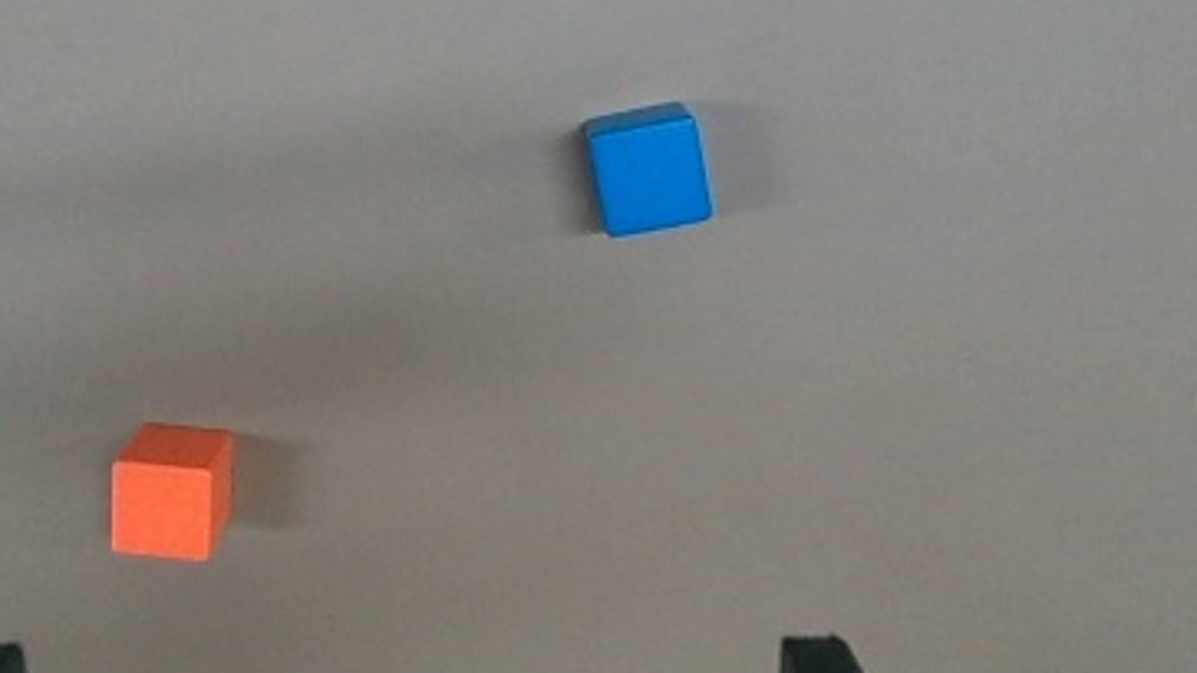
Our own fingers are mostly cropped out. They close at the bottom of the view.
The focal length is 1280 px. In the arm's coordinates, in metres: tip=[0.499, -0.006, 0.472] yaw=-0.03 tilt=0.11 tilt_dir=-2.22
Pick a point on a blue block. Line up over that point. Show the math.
Blue block: at (647, 150)
Spot straight below the gripper: (521, 117)
Offset right in the picture ≈ 0.059 m
Offset up in the picture ≈ -0.008 m
Picture right, in the arm's axes = (cos(yaw), sin(yaw)) = (cos(-0.03), sin(-0.03)) = (1.000, -0.030)
Picture up, in the arm's axes = (-sin(yaw), cos(yaw)) = (0.030, 1.000)
Move = offset right · picture right + offset up · picture up = 0.059 · (1.000, -0.030) + (-0.008) · (0.030, 1.000) = (0.059, -0.010) m
Target = tip + move = (0.499, -0.006) + (0.059, -0.010) = (0.558, -0.016) m
Length of the move = √(0.059² + (-0.010)²) = 0.060 m
Lined up before moving (within 0.02 m)? 0.060 ≥ 0.02, so no
